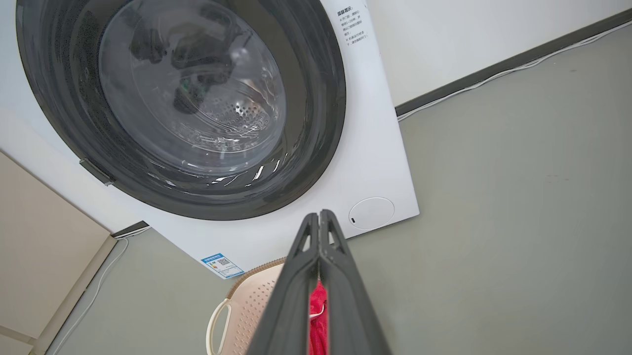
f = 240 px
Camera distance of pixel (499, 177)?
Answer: 58.8 cm
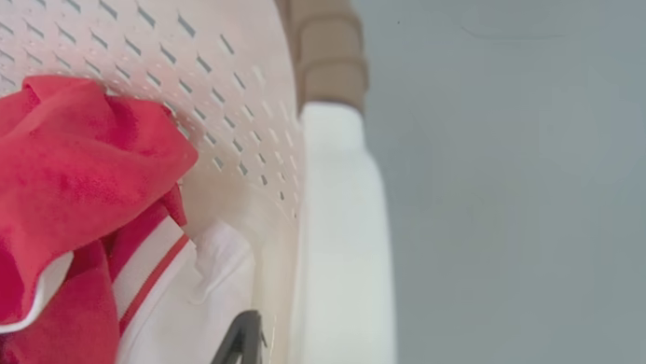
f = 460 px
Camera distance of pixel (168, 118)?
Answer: 14.8 cm
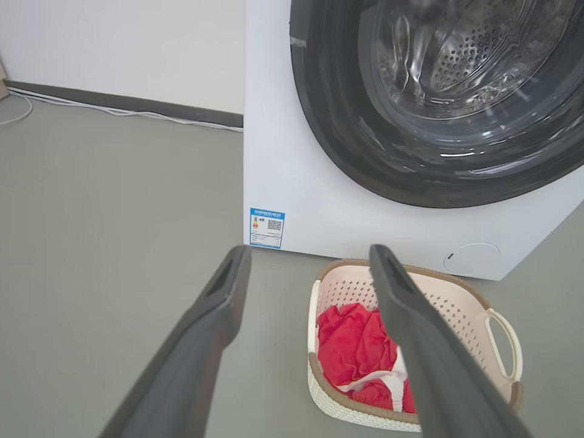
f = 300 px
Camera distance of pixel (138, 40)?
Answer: 91.7 cm
